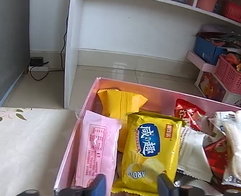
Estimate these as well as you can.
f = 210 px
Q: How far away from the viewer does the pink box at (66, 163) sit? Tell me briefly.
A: Somewhere near 17.5 centimetres.
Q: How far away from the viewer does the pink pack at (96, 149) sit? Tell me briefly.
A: Somewhere near 19.2 centimetres.
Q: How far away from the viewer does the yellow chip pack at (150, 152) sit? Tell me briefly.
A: Somewhere near 19.2 centimetres.
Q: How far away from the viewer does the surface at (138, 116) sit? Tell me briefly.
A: Somewhere near 21.5 centimetres.
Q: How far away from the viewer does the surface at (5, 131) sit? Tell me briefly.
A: Somewhere near 24.5 centimetres.
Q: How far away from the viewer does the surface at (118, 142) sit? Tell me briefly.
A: Somewhere near 21.1 centimetres.
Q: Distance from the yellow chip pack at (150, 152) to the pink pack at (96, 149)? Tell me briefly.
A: Close to 5.2 centimetres.
